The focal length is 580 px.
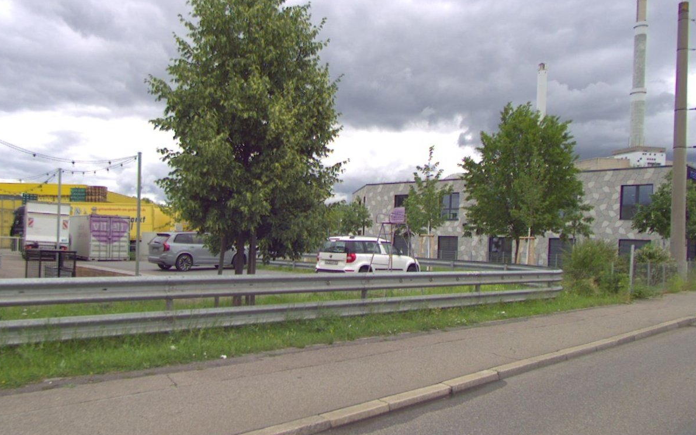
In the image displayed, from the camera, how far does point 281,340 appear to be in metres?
7.81

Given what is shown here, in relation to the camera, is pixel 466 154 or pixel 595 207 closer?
pixel 466 154

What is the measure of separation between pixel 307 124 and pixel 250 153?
7.30ft

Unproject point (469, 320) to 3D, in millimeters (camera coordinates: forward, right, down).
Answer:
(10997, 2187, 1823)

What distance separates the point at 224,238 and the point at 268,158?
1.87 metres

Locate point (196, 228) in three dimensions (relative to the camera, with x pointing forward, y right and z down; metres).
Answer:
(9.30, -2.50, 0.18)

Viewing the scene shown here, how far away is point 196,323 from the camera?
7.74 meters

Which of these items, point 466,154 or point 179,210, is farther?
point 466,154

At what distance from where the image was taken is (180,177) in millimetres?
8655

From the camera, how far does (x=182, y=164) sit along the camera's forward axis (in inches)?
367

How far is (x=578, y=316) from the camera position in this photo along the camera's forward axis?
13.0m

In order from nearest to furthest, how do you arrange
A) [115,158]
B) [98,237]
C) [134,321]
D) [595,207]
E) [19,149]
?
1. [134,321]
2. [19,149]
3. [115,158]
4. [98,237]
5. [595,207]

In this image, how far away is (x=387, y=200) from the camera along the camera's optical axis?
194 ft

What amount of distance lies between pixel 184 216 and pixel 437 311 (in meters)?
5.39

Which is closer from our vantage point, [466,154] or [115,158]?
[115,158]

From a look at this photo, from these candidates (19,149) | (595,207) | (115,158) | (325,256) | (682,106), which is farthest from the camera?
(595,207)

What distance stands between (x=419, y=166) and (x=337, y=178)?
14421 millimetres

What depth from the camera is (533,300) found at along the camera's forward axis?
15.1 m

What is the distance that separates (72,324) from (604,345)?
8.16 meters

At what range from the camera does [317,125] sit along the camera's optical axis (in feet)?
32.7

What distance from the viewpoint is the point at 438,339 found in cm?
903

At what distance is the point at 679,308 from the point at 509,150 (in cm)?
1442

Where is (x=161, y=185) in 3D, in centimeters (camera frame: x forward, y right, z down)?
(921, -305, -52)
